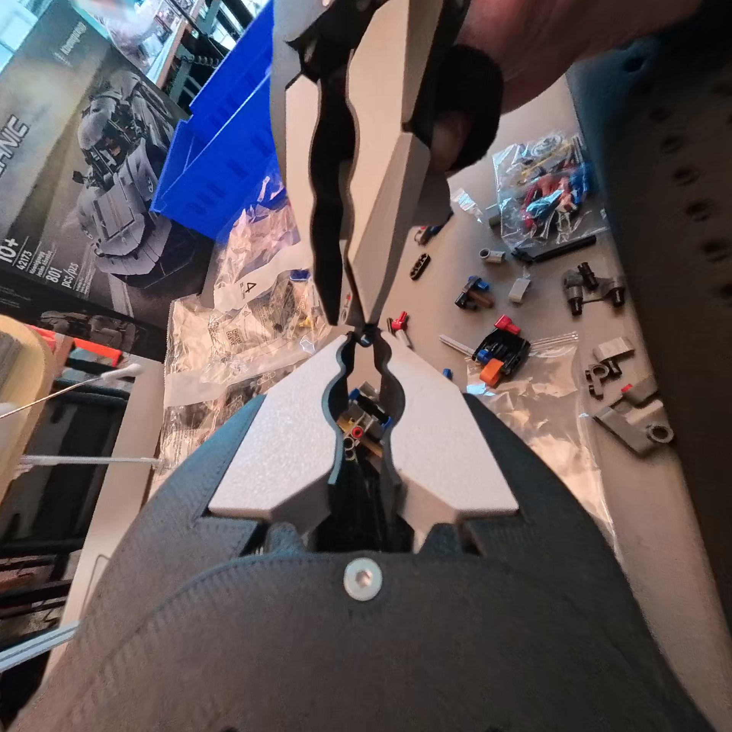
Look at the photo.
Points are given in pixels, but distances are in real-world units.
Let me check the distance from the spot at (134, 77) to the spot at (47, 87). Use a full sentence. The Euclidean distance from the spot at (134, 77) to the spot at (47, 87) measures 135 millimetres.
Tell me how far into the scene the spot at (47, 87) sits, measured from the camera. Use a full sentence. From the viewpoint of this photo, the spot at (47, 87) is 373 millimetres away.
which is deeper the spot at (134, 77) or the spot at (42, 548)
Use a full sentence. Of the spot at (134, 77) and the spot at (42, 548), the camera is farther from the spot at (42, 548).
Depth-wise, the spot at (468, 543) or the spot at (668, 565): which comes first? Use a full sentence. In the depth comparison of the spot at (468, 543) and the spot at (668, 565), the closer one is the spot at (468, 543).
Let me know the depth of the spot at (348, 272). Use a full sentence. The spot at (348, 272) is at a depth of 120 millimetres.
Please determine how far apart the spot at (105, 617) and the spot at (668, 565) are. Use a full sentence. As the crow flies, the spot at (105, 617) to the spot at (668, 565) is 184 millimetres.
